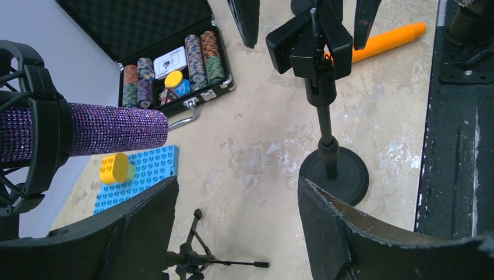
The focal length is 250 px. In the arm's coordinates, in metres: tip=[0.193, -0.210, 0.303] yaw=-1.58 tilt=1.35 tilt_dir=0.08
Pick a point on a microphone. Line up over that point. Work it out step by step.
Microphone: pixel (112, 129)
Spot straight below the gripper: (309, 240)
Gap right in the image ≈ -0.095 m
Gap up in the image ≈ 0.046 m
Image right, in the arm's axes = (cos(yaw), sin(yaw)) = (cos(-1.58), sin(-1.58)) = (-0.009, -1.000)
Image up, in the arm's axes = (-sin(yaw), cos(yaw)) = (1.000, -0.009)
Move = gap right × image right + gap up × image up = -0.095 × (-0.009, -1.000) + 0.046 × (1.000, -0.009) = (0.047, 0.095) m
New position = tip + move = (0.193, -0.210) + (0.047, 0.095) = (0.240, -0.115) m
Length of the move = √(0.047² + 0.095²) = 0.106 m
Lined up to begin with (within 0.02 m)? 0.106 ≥ 0.02, so no
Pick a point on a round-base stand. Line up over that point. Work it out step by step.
Round-base stand: pixel (347, 188)
Spot straight below the gripper: (309, 240)
Gap right in the image ≈ 0.067 m
Gap up in the image ≈ 0.073 m
Image right, in the arm's axes = (cos(yaw), sin(yaw)) = (cos(-1.58), sin(-1.58)) = (-0.009, -1.000)
Image up, in the arm's axes = (-sin(yaw), cos(yaw)) = (1.000, -0.009)
Move = gap right × image right + gap up × image up = 0.067 × (-0.009, -1.000) + 0.073 × (1.000, -0.009) = (0.072, -0.068) m
New position = tip + move = (0.193, -0.210) + (0.072, -0.068) = (0.265, -0.278) m
Length of the move = √(0.072² + (-0.068)²) = 0.099 m
Lined up to begin with (within 0.02 m)? 0.099 ≥ 0.02, so no
